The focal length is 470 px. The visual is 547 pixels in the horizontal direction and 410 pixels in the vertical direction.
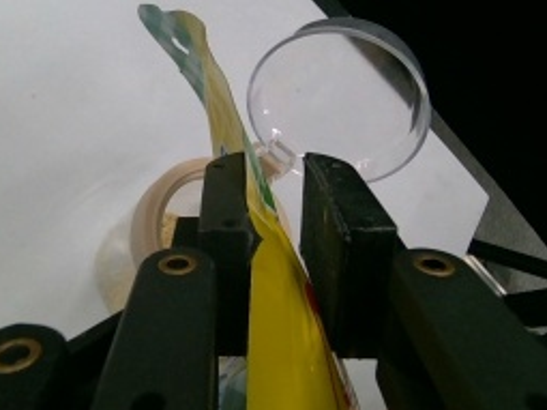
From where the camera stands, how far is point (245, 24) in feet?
1.309

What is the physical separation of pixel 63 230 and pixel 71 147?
0.181 feet

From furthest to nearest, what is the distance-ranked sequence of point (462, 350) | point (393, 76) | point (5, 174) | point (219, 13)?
point (219, 13) → point (5, 174) → point (393, 76) → point (462, 350)

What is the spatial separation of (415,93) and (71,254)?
0.673 ft

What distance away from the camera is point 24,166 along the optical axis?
266 mm

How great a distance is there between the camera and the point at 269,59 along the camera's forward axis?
197mm

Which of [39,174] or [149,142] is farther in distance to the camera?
[149,142]

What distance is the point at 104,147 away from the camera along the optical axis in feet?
0.974

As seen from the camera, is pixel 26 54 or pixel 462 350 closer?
pixel 462 350

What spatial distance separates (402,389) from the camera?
0.075 m

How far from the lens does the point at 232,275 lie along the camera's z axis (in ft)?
0.269

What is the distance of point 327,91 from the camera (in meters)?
0.212

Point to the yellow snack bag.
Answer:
(279, 338)

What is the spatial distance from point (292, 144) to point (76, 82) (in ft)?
0.545

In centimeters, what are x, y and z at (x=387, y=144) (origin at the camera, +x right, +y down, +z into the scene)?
(5.1, -2.7, 21.6)

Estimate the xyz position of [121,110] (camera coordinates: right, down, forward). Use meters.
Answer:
(-0.105, -0.065, 0.311)

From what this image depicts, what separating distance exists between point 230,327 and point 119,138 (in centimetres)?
24.9

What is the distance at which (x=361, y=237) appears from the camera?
0.080 m
